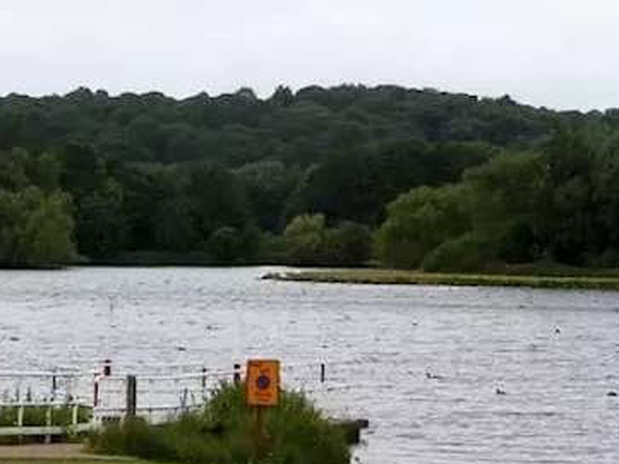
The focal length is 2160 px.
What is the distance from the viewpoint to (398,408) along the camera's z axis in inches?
2347

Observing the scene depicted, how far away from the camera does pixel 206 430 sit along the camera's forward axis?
3711 cm

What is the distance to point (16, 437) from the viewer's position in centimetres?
3665

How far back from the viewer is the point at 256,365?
1390 inches

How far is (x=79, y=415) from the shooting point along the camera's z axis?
40039mm

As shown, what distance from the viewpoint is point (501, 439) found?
5151 cm

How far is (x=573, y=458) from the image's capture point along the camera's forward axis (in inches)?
1847

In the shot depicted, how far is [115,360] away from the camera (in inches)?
3040

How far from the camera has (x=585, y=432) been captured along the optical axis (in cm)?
5386
